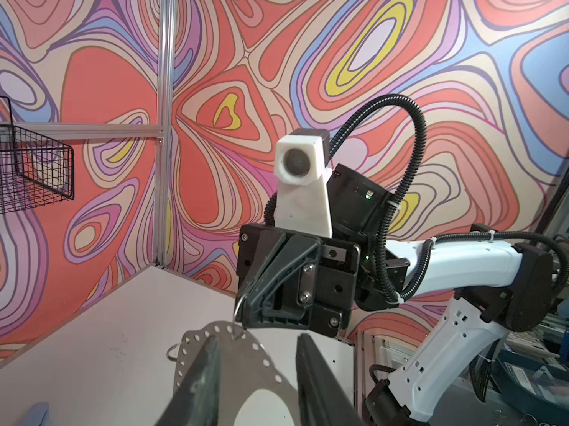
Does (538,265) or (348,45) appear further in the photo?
(348,45)

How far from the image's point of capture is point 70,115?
1.737 feet

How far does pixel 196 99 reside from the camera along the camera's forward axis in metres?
0.751

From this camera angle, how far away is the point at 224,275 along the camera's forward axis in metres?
0.904

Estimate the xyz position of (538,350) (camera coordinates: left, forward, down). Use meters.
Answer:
(-0.761, 0.879, 0.388)

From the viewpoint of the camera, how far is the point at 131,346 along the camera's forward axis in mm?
594

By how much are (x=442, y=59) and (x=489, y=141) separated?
0.198 meters

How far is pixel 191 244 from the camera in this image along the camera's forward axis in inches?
35.63

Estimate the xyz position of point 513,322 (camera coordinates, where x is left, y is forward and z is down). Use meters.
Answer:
(-0.322, 0.408, 0.145)

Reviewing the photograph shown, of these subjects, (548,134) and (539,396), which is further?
(539,396)

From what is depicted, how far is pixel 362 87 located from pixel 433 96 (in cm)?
15.5

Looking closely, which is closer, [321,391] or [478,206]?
[321,391]

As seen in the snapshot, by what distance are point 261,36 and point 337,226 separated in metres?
0.590

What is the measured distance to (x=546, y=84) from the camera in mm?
566

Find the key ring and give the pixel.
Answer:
[237,312]

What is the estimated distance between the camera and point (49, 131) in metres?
0.477

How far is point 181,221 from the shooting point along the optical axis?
2.914 feet

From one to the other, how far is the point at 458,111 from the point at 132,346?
911 mm
